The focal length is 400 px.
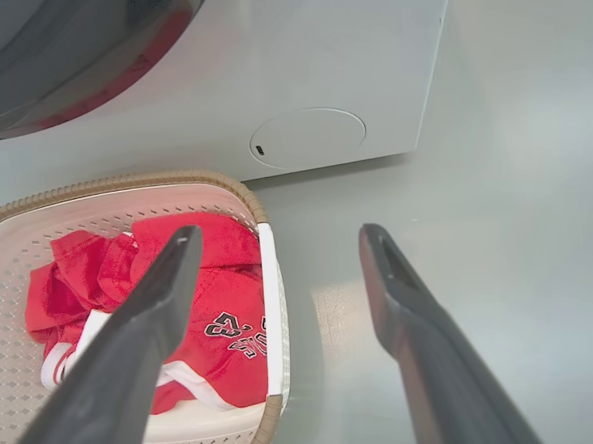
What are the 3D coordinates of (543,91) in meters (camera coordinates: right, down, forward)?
(0.265, -0.140, 0.427)

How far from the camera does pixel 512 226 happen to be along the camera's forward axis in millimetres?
384

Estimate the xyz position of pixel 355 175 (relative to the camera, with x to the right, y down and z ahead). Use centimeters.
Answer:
(6.5, -5.2, 44.5)

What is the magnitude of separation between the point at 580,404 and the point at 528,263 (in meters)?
0.123

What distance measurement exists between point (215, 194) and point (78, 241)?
146mm

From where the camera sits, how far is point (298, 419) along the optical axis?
36.3cm

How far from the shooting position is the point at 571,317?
0.342 m

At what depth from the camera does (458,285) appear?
0.376m

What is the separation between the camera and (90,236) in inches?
13.98

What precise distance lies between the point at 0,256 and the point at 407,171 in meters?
0.403

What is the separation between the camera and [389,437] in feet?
1.115

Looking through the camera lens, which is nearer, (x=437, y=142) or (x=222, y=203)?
(x=222, y=203)

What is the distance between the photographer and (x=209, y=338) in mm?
313

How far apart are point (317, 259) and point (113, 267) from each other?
0.196 m

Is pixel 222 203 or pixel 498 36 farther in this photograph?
pixel 498 36

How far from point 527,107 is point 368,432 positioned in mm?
368

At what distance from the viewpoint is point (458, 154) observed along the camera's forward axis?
0.424 m

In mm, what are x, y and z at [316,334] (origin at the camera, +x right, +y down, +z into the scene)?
(19, 110, 387)

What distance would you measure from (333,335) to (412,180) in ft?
0.599

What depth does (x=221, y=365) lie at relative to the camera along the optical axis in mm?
319
